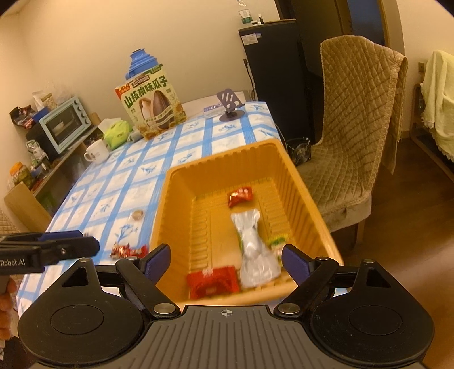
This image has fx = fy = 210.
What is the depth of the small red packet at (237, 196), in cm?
36.1
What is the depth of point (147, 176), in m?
0.55
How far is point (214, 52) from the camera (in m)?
1.13
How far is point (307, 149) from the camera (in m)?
0.88
